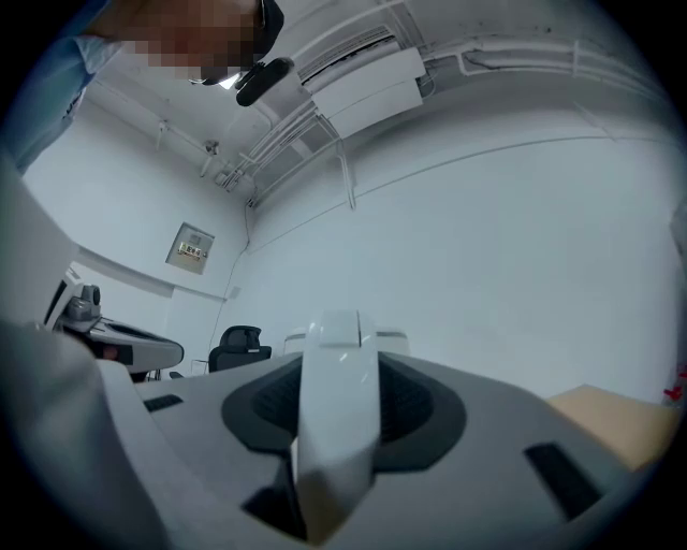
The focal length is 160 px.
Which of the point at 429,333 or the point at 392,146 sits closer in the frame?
the point at 429,333

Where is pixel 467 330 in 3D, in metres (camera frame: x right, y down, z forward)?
(0.496, 0.231, 0.550)

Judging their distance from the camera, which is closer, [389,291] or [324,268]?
[389,291]

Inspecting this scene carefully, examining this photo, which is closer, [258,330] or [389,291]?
[389,291]

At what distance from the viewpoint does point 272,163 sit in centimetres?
172.0

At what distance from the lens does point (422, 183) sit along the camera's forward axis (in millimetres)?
864

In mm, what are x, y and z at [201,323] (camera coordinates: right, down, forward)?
(-1541, 540, 1362)

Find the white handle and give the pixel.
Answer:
(338,430)

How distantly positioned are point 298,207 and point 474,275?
1.530 metres

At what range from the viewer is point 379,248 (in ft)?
2.932

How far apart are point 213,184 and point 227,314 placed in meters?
1.723

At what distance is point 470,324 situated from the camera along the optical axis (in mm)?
549

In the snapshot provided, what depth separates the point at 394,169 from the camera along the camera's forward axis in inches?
40.56

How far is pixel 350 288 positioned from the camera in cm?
91.7

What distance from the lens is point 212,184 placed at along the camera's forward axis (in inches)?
65.05

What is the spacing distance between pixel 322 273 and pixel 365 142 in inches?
53.92

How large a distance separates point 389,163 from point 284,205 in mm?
1207

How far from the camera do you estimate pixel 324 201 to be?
132.3 centimetres
